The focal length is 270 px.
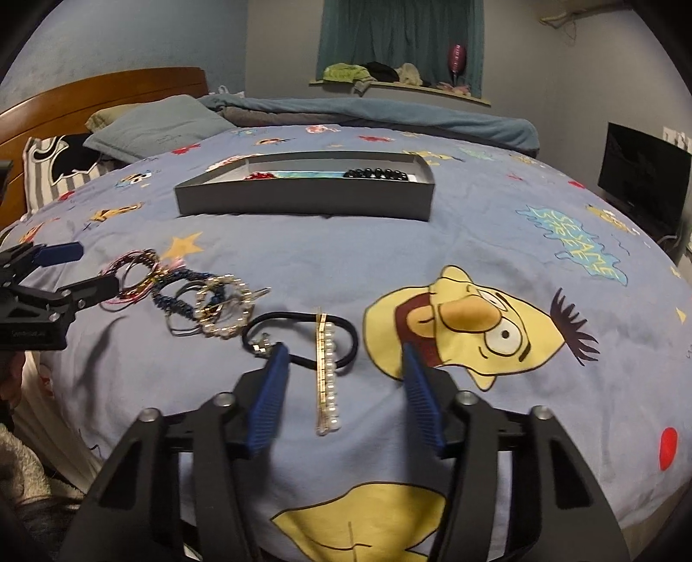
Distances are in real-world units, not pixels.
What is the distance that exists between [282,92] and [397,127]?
163.0 cm

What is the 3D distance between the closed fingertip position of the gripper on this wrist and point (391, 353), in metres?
0.024

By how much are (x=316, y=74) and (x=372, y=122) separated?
1405mm

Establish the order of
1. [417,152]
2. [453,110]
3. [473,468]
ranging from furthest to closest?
[453,110] → [417,152] → [473,468]

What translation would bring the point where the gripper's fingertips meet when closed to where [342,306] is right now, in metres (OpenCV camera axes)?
(-0.001, -0.023, 0.025)

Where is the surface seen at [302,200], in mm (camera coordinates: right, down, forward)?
(-38, -79, 244)

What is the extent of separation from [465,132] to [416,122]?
237mm

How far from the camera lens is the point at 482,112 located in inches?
69.70

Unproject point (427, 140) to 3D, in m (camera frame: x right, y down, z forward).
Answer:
(0.312, -0.527, 0.843)

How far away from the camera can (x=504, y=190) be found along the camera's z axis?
0.358 metres

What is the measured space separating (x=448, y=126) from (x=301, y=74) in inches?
66.89

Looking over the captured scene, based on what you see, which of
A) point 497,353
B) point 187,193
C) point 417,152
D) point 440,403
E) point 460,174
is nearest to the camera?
point 440,403

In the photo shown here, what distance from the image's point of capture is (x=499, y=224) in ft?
0.797

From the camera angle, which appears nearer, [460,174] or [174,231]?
[174,231]

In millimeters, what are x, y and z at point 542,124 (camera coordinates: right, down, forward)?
(1855, -1478, 1604)

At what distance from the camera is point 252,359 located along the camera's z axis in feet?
0.442

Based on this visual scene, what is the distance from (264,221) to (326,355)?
0.523ft

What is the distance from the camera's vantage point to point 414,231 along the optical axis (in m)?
0.209

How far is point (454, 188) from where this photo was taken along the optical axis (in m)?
0.335

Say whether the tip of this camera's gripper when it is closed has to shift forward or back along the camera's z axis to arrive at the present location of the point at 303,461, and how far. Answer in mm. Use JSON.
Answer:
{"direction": "back", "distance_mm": 40}

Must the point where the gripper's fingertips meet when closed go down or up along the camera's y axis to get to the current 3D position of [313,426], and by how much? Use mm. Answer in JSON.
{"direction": "down", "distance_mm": 27}

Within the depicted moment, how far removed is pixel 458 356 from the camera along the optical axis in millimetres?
127

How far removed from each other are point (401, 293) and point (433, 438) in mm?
102

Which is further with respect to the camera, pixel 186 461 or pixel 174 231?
pixel 174 231

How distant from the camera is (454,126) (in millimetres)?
1002

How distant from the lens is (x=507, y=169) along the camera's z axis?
535 mm

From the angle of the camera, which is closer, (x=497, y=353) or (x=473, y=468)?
(x=473, y=468)
